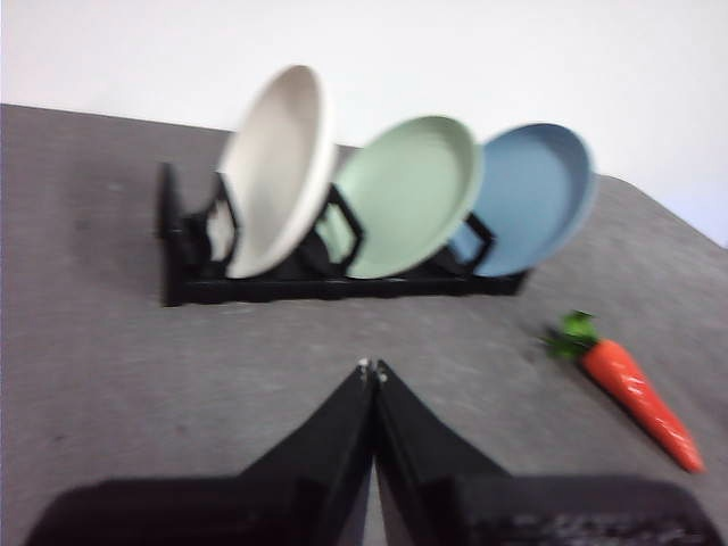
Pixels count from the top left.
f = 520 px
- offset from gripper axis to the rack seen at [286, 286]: left: 0.081 meters; down: 0.108 meters
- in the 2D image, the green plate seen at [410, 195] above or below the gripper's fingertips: above
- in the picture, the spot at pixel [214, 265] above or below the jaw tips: above
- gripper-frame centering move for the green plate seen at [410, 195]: right: 0.041 meters; down: 0.044 meters
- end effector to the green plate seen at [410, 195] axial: 0.441 meters
